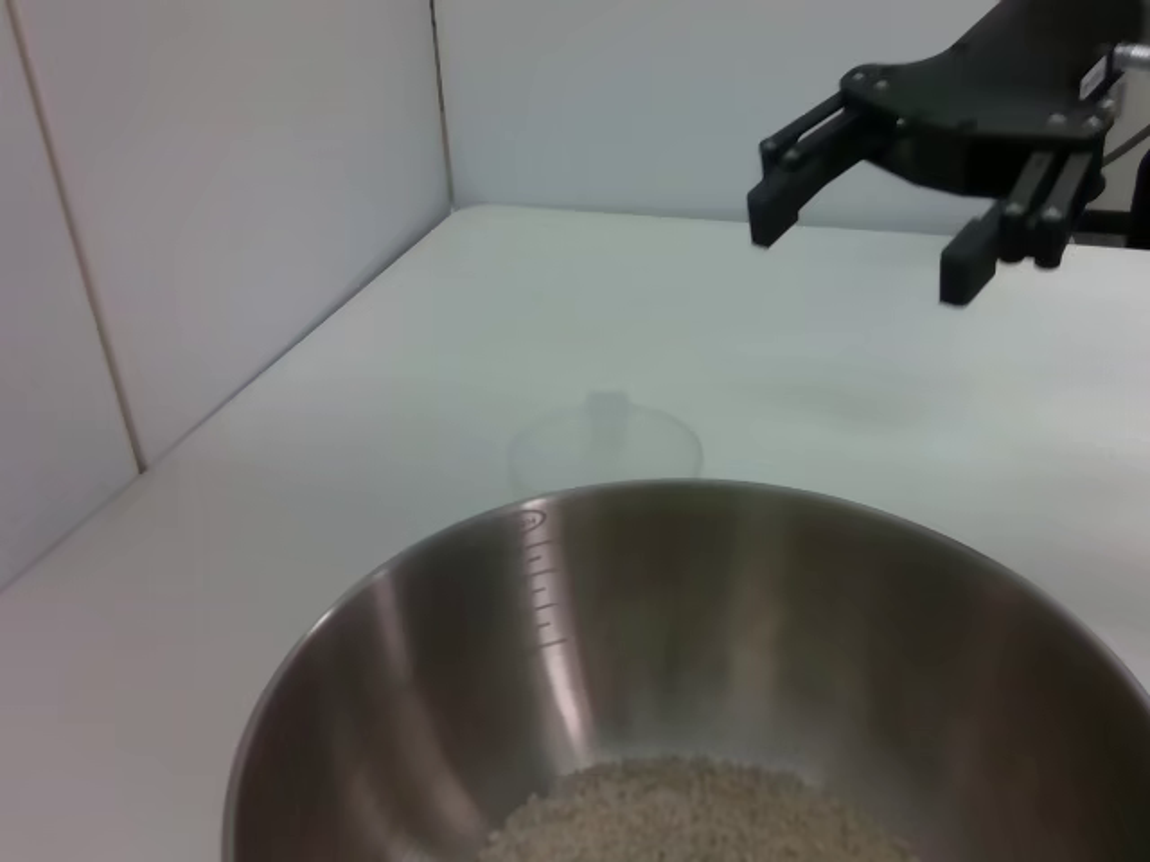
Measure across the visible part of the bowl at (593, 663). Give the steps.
Actual span ≈ 21.9 cm
Edges: (279, 670), (1125, 670)
Apparent span = 1125 - 279 = 846 px
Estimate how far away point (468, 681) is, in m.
0.343
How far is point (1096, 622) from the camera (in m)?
0.419
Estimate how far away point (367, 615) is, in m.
0.315
